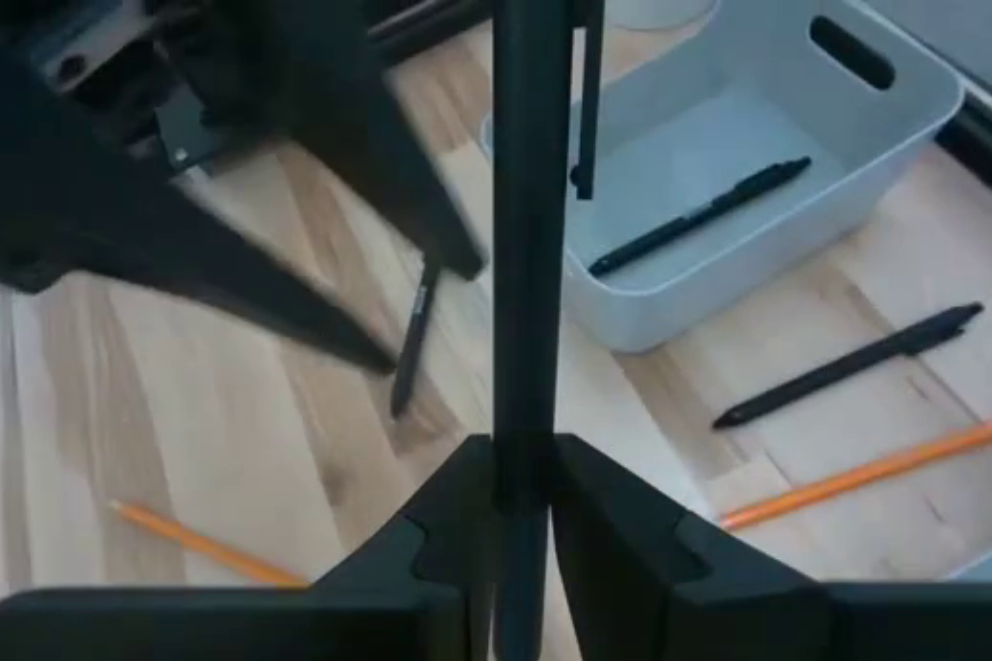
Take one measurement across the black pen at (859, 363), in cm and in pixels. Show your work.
Real size: about 14.5 cm
Opposite edges: (714, 428), (982, 309)
Apparent size = sqrt((982 - 714)^2 + (428 - 309)^2) = 293 px
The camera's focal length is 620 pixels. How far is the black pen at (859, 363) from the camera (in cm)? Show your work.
Depth = focal length * real size / apparent size = 620 * 14.5 / 293 = 30.7 cm
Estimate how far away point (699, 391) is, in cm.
32.3
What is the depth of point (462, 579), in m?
0.061
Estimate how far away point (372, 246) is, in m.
0.407
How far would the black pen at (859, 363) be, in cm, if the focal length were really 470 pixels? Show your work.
Depth = focal length * real size / apparent size = 470 * 14.5 / 293 = 23.3 cm
